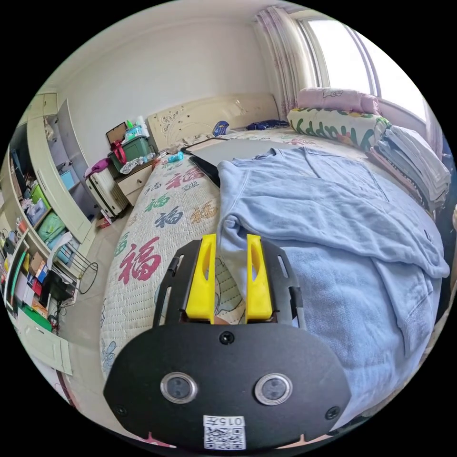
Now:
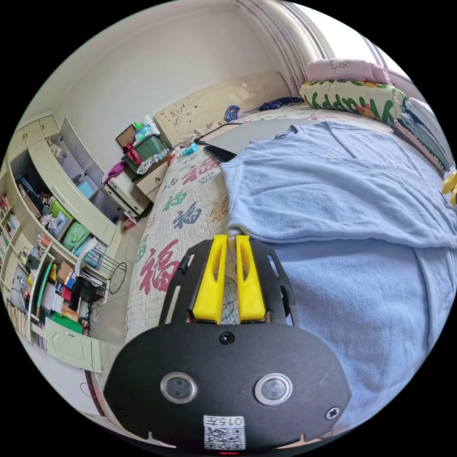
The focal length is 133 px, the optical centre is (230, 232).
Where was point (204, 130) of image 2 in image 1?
[192, 140]
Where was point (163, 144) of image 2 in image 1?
[150, 147]
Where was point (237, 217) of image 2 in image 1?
moved
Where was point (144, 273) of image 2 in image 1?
[124, 265]
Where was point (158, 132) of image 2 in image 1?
[148, 135]
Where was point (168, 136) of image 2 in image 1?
[156, 141]
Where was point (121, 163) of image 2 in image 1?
[106, 159]
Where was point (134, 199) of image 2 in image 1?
[113, 198]
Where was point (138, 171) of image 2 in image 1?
[121, 170]
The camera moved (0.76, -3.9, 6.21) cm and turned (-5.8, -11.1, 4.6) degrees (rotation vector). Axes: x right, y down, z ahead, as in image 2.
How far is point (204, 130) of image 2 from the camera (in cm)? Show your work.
In image 1: (192, 140)
Lens distortion: too large to triangulate
Depth ≈ 208.3 cm
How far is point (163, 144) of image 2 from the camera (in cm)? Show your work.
In image 1: (150, 147)
Lens distortion: too large to triangulate
Depth ≈ 250.3 cm
